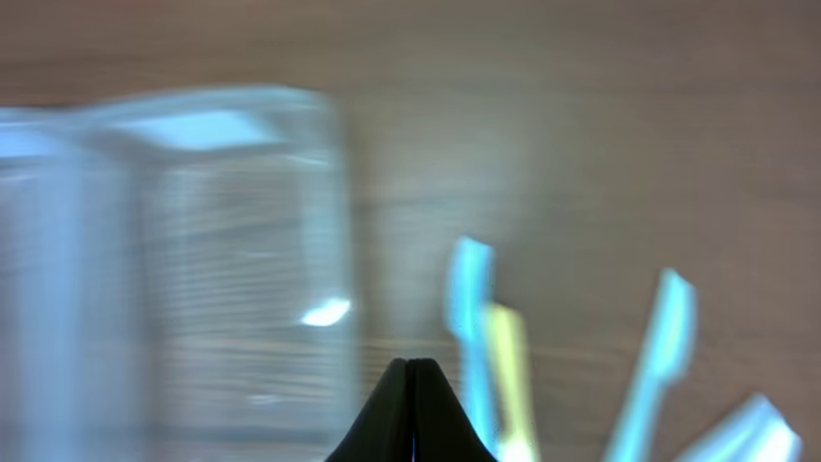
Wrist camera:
Would a coin placed midway between the light blue plastic utensil at <671, 331> and the yellow utensil at <506, 326> be on the left of the yellow utensil at <506, 326> in the photo?
=> No
If the yellow utensil at <506, 326> should be pushed away from the light blue plastic utensil at <671, 331>, do the fingers go on its left or right side in the camera image?
=> Right
